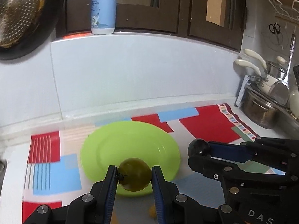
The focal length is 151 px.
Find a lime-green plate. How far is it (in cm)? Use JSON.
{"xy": [111, 144], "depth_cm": 35.3}
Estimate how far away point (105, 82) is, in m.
0.361
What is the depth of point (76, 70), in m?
0.314
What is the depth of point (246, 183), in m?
0.082
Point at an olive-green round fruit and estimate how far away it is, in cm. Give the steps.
Location: (136, 177)
Opposite edges: (133, 157), (134, 192)
Size in pixels = sqrt((134 - 133)**2 + (192 - 157)**2) = 35 px
Physical size ~ 2.7 cm
Distance = focal length * physical size / size in pixels = 151 * 2.7 / 35 = 11.6 cm
